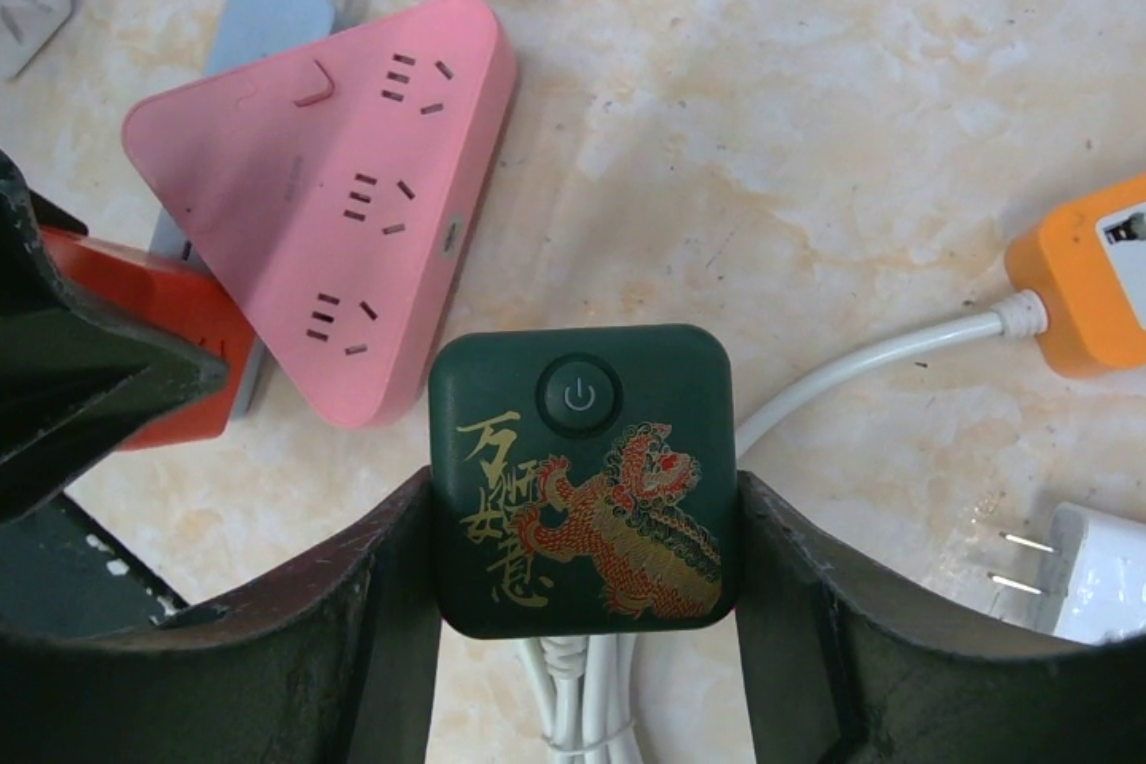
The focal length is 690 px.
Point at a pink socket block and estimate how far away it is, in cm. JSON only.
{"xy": [312, 158], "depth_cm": 23.1}
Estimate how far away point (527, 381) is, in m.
0.124
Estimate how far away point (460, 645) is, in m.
0.260
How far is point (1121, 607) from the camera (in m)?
0.183
